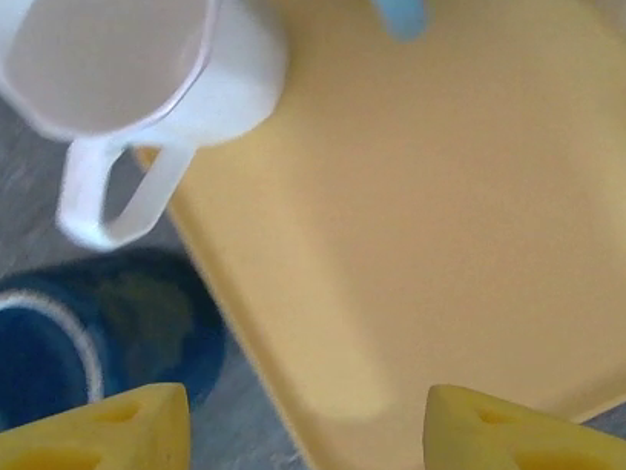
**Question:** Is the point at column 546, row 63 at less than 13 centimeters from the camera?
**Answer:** No

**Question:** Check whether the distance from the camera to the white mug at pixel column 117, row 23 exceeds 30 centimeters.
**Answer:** No

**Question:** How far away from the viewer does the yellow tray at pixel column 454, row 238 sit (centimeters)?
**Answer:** 26.3

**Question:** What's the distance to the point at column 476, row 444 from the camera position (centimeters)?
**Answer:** 7.3

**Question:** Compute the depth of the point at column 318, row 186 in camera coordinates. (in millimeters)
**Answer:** 278

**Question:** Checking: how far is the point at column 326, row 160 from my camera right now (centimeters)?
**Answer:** 27.6

